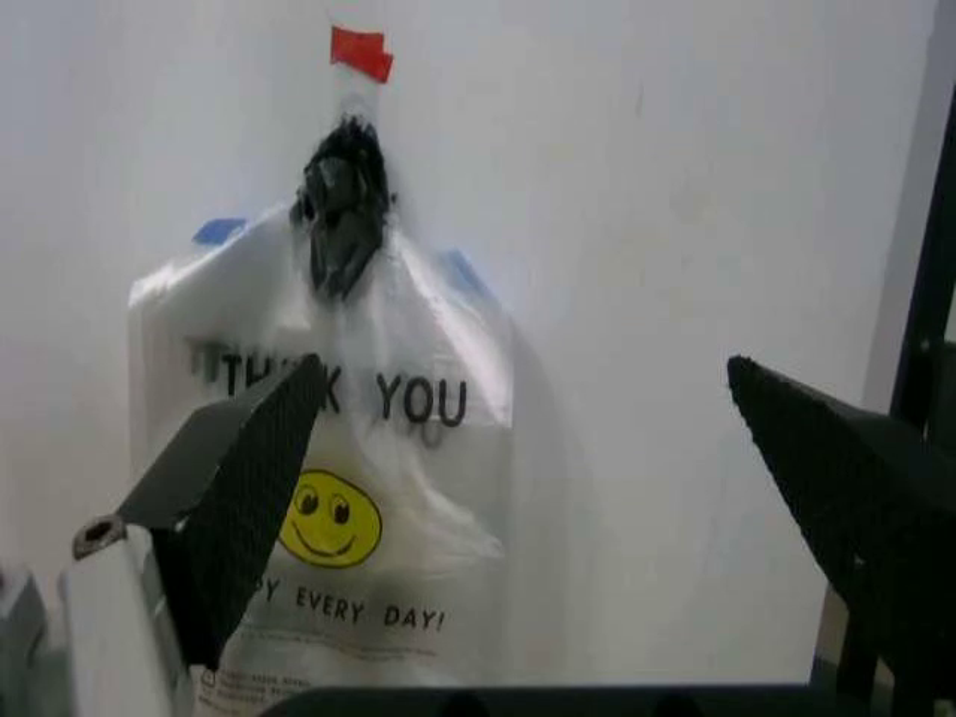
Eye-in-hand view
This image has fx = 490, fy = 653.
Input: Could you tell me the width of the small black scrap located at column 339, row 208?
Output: 7.4 cm
